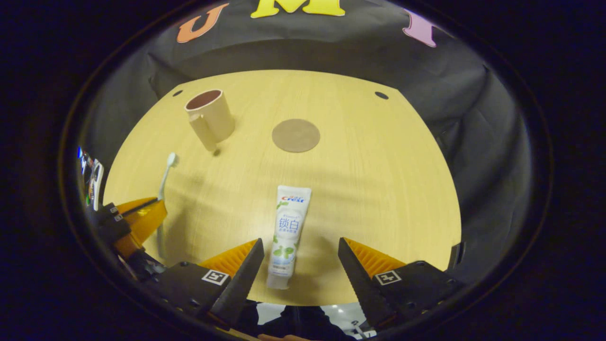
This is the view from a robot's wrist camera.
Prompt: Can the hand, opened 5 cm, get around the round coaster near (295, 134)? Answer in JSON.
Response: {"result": false}

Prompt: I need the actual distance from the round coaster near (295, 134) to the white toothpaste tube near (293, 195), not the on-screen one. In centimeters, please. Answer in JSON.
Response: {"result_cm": 14.6}

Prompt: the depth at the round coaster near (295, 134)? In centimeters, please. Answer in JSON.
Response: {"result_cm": 28.8}

